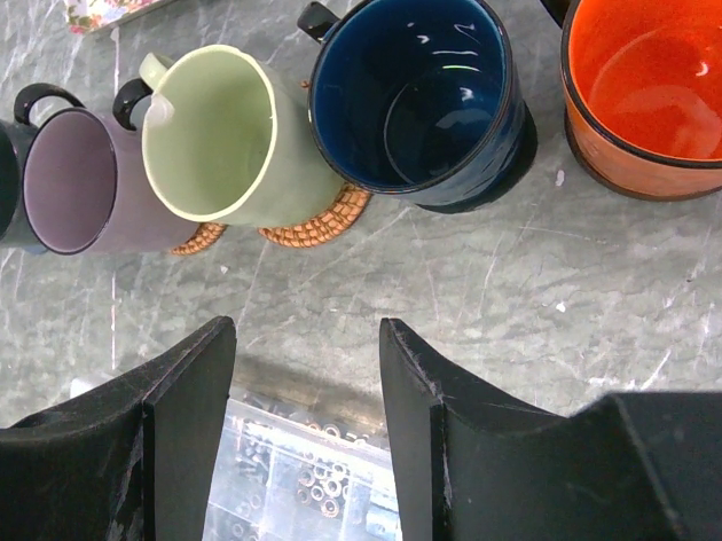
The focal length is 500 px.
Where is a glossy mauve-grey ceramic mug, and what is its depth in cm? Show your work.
Position in the image: (85, 217)
Opposite edges: (47, 121), (130, 251)
Size in pixels = sqrt((130 - 47)**2 + (251 - 121)**2) = 154 px
Physical size ~ 9.5 cm
Distance from the camera = focal length * physical size / size in pixels = 500 * 9.5 / 154 = 30.8 cm
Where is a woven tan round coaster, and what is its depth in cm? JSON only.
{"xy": [328, 225], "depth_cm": 31.5}
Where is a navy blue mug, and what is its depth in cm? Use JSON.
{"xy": [422, 125], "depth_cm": 28.6}
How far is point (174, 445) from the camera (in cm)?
9.2
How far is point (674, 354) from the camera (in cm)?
23.8
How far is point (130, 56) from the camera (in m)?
0.41
